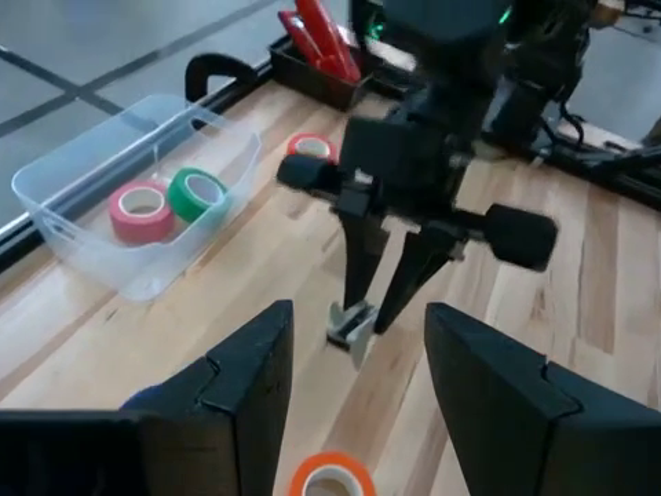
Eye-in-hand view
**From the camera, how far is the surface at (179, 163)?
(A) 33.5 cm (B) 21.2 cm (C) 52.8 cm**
C

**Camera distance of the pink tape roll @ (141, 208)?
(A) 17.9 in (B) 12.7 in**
A

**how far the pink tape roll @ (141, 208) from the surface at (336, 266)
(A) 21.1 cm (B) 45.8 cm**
A

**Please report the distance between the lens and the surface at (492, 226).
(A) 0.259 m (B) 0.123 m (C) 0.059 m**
A

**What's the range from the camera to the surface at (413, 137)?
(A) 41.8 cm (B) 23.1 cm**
B

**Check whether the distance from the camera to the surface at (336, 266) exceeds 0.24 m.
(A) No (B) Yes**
B

